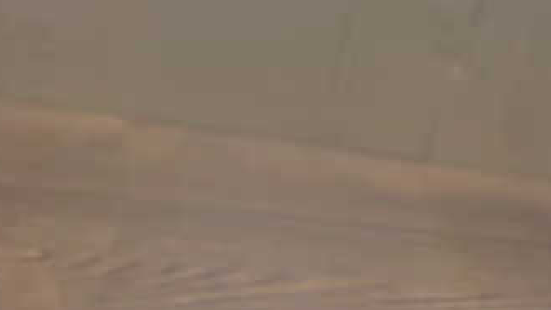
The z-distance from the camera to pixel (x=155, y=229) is 440mm.
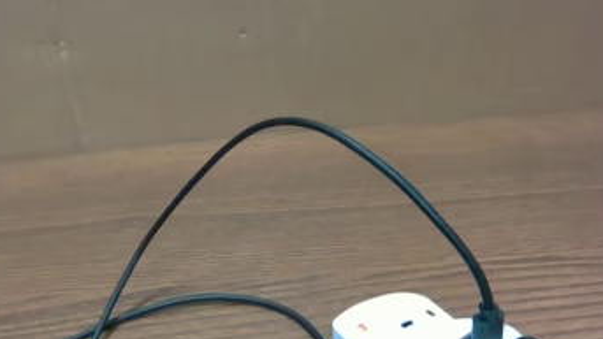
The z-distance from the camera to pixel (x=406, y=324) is 331mm.
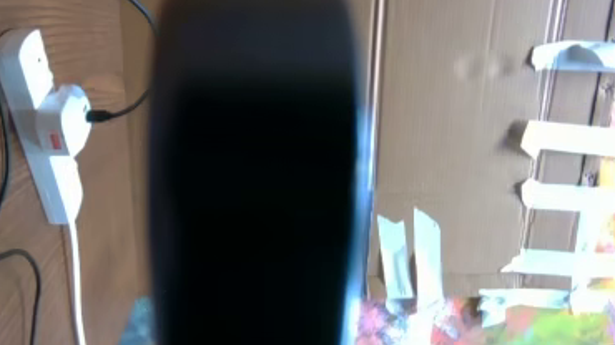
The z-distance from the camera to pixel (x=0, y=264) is 430mm.
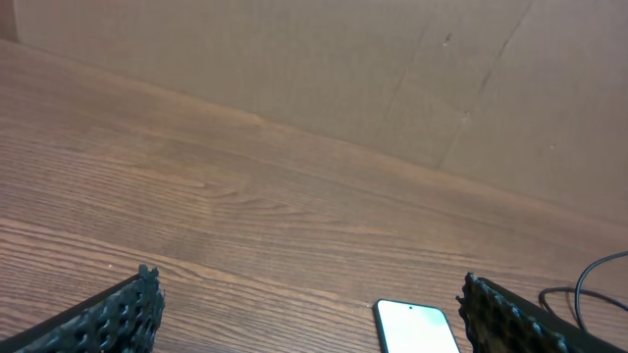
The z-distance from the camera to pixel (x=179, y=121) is 503mm.
